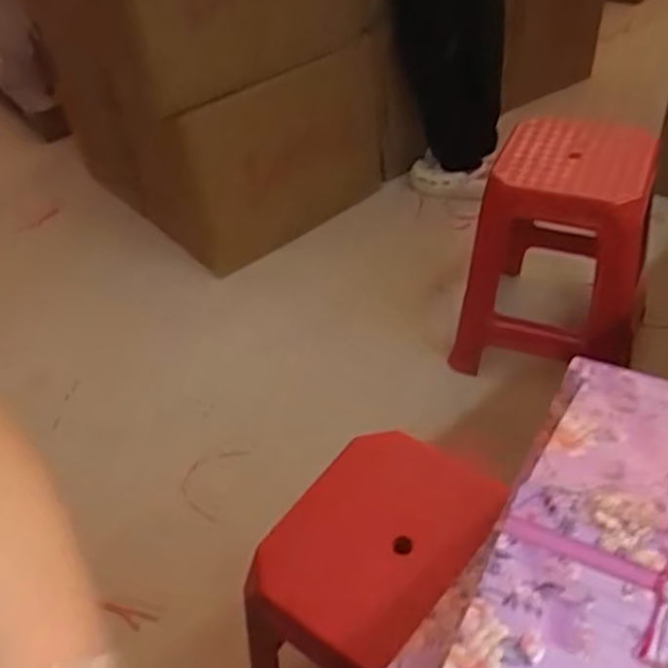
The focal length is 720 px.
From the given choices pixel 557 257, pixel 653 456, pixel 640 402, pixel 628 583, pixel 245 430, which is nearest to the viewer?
pixel 628 583

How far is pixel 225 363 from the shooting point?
83.37 inches

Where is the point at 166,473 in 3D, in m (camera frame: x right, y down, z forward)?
(-0.490, 0.407, 2.111)

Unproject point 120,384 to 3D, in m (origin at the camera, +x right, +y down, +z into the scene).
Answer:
(-0.670, 0.157, 2.269)

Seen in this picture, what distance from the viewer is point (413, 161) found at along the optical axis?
2.157 meters

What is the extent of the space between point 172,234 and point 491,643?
229.1 cm

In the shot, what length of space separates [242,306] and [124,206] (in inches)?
27.20

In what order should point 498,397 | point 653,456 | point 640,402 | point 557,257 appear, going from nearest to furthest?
point 653,456, point 640,402, point 498,397, point 557,257

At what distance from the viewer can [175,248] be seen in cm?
231.0

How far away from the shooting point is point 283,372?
2019mm

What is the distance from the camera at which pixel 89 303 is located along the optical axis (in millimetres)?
2443

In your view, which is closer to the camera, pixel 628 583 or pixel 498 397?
pixel 628 583

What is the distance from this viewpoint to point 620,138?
1343mm

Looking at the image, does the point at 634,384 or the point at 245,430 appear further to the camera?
the point at 245,430

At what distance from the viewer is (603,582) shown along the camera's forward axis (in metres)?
0.331

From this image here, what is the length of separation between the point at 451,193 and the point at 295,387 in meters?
0.733

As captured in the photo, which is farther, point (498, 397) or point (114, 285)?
point (114, 285)

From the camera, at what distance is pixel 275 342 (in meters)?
2.037

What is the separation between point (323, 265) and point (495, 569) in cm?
169.1

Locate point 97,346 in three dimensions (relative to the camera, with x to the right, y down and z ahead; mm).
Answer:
(-768, 39, 2344)

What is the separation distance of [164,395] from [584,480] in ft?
6.252

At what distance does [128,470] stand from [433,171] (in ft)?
4.132

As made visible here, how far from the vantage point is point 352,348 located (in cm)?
189.6
